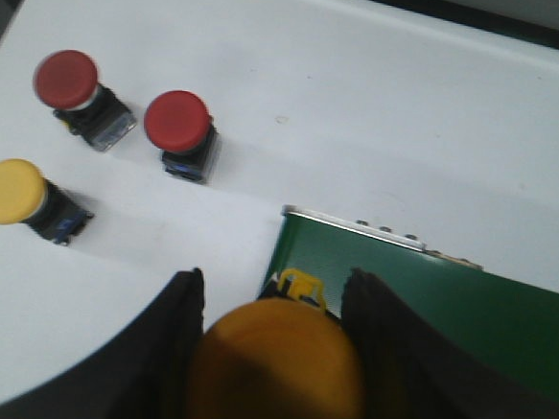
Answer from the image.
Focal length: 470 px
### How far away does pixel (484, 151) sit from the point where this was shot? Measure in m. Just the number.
0.346

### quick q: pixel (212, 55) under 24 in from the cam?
yes

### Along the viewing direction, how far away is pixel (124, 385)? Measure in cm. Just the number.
7.1

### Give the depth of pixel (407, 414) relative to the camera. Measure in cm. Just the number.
8.5

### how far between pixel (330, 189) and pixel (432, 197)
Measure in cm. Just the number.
7.3

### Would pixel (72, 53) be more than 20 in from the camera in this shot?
no

